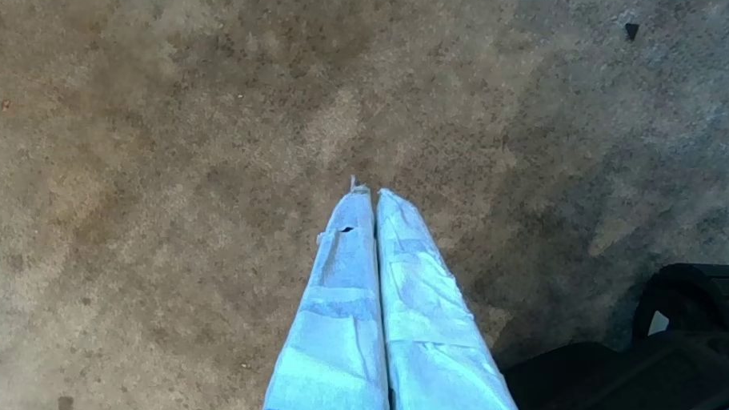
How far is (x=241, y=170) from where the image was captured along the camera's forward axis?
506 millimetres

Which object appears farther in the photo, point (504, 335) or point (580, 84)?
point (504, 335)

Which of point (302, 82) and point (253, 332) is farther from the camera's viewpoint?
point (253, 332)

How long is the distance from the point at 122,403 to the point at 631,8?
0.657 meters

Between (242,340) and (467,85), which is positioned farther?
(242,340)

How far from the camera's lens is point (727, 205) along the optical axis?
1.763 ft

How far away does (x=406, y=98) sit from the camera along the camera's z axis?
1.633ft

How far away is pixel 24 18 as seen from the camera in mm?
463

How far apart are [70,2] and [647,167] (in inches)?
22.18

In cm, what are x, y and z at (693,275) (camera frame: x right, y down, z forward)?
(28.7, 6.3, 47.6)

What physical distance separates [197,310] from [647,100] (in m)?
0.489

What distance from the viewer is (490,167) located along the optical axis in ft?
1.698

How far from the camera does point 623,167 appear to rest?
1.716 feet

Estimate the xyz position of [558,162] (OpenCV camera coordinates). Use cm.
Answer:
(18.4, -3.9, 51.9)

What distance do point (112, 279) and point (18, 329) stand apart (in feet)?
0.430

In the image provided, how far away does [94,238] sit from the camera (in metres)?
0.515

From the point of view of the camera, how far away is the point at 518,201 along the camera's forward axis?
0.527m

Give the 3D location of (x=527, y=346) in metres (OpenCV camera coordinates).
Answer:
(0.173, 0.153, 0.566)

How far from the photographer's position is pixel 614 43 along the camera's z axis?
19.45 inches

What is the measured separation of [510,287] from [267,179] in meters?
0.273

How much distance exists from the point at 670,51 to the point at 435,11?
0.709 feet
